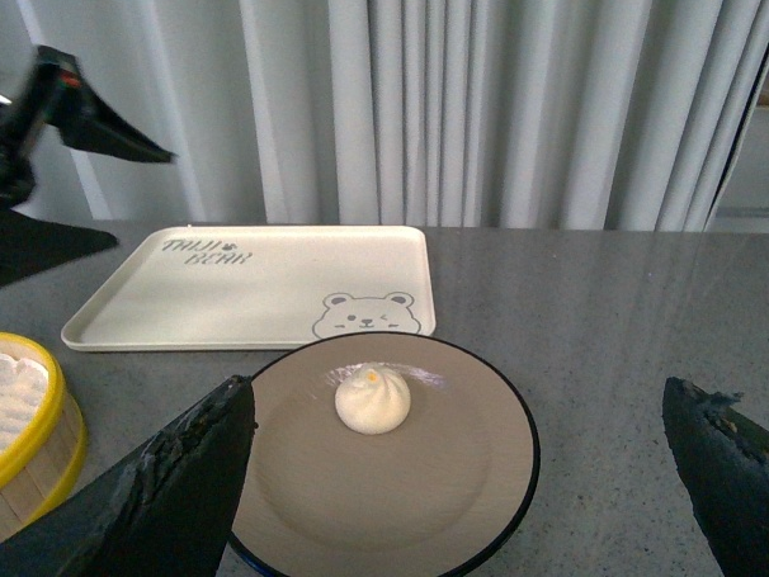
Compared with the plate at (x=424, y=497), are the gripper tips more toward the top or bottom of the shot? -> The gripper tips are closer to the top edge than the plate at (x=424, y=497).
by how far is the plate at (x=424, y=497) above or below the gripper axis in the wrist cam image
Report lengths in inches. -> Looks like 8.9 in down.
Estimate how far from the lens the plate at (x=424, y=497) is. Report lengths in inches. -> Maybe 13.3 in.
